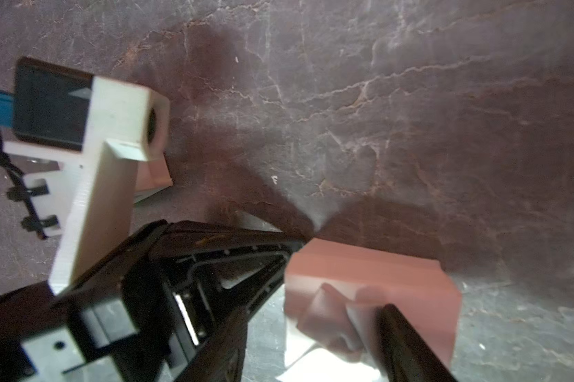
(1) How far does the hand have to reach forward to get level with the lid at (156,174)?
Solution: 10.0 cm
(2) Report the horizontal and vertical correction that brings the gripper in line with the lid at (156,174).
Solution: left by 11.9 cm, then up by 1.9 cm
